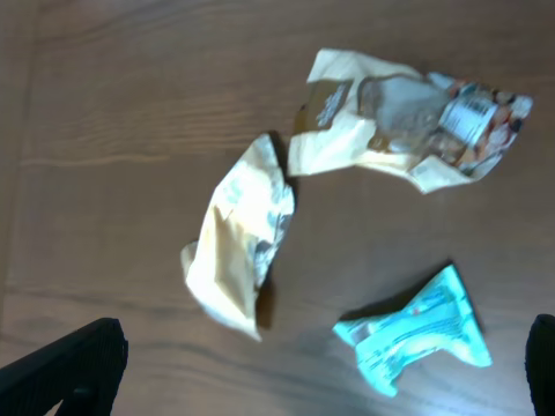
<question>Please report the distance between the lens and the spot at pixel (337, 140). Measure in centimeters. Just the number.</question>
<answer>36.8</answer>
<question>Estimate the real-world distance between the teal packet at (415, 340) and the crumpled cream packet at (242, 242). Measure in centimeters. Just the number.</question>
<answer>20.0</answer>
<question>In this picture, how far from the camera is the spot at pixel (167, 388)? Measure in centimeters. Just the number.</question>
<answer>45.7</answer>
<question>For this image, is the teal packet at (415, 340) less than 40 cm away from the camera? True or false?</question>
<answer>true</answer>
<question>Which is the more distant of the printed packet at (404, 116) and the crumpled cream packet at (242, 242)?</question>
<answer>crumpled cream packet</answer>
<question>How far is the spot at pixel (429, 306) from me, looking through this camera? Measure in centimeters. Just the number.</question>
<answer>31.8</answer>
